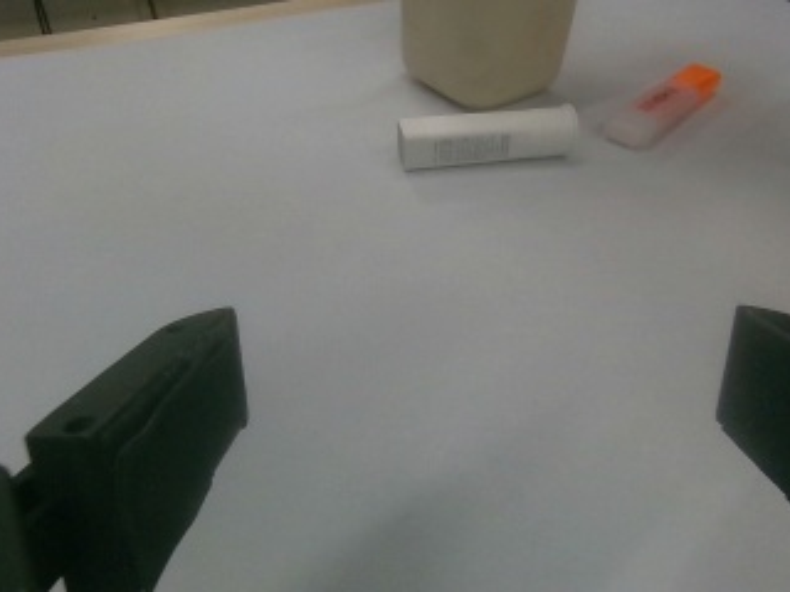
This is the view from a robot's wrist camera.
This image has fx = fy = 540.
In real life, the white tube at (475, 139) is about 8.8 centimeters long.
